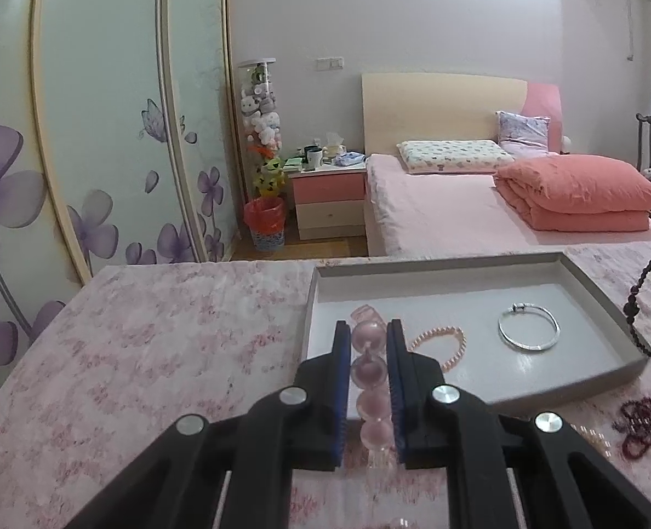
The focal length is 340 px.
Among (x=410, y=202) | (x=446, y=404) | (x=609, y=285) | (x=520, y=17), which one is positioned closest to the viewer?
(x=446, y=404)

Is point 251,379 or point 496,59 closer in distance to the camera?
point 251,379

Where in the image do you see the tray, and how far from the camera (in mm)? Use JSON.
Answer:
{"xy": [580, 279], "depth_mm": 322}

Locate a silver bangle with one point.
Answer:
(529, 328)

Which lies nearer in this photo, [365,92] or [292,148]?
[365,92]

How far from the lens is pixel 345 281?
393mm

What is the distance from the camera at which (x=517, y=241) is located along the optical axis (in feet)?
3.512

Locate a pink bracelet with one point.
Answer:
(369, 374)

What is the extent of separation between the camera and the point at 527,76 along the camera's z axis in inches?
71.43

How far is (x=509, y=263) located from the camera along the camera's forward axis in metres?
0.377

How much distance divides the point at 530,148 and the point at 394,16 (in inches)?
49.89

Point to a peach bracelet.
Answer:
[444,344]

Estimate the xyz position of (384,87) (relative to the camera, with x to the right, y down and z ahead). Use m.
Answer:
(0.357, -1.138, 1.927)

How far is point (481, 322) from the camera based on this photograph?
0.324 m

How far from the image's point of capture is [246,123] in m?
1.960

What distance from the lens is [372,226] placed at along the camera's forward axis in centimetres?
160.8

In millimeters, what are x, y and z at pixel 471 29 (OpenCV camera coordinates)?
(938, -1593, 1709)

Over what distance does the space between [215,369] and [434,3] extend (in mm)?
2404

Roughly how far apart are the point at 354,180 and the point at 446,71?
1014mm

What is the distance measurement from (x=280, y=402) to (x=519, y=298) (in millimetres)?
359

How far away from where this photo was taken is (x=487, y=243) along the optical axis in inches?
42.42
